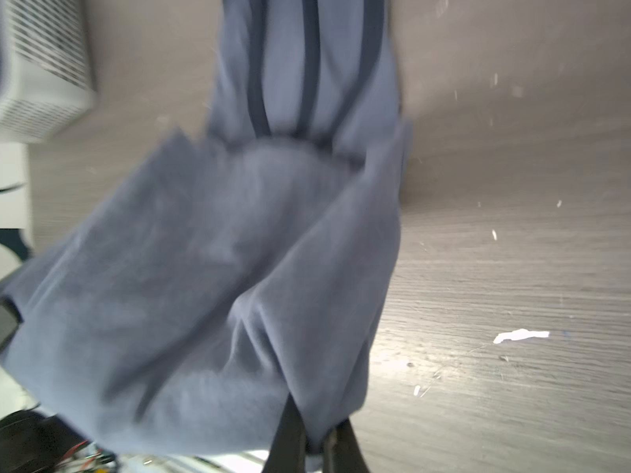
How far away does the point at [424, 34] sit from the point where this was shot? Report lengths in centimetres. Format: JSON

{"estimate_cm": 21.5}

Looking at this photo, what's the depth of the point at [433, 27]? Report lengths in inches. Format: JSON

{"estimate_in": 8.3}

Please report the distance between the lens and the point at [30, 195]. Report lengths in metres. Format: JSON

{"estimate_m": 0.606}

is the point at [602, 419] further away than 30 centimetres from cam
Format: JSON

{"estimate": false}

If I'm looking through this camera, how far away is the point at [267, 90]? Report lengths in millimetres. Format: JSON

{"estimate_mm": 268}

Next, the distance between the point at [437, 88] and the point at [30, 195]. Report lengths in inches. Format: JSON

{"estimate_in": 33.1}

